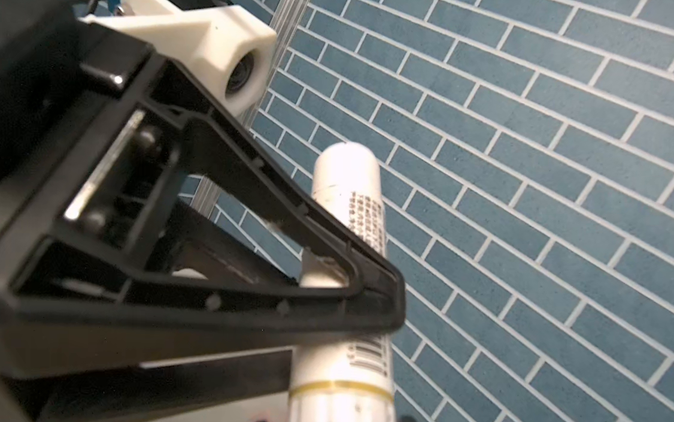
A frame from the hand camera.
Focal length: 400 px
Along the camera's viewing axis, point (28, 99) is 7 cm out.
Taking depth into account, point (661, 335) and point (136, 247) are 55 cm apart.
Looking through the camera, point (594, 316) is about 48 cm away.
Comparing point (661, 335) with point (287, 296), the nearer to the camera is point (287, 296).
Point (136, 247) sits 8 cm from the camera.
